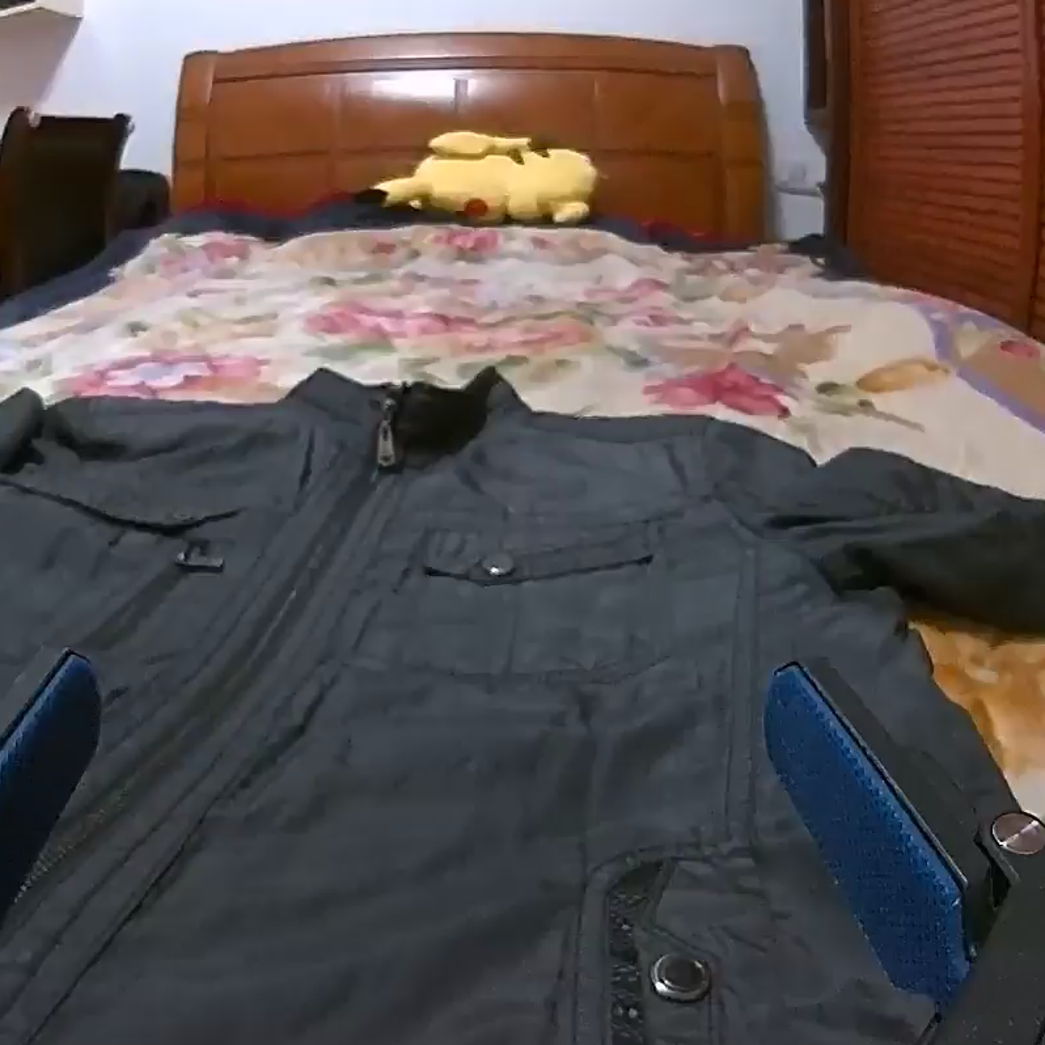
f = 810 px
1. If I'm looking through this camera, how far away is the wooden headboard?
1.85 metres
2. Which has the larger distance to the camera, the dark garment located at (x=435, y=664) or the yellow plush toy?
The yellow plush toy
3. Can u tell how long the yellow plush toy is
0.37 metres
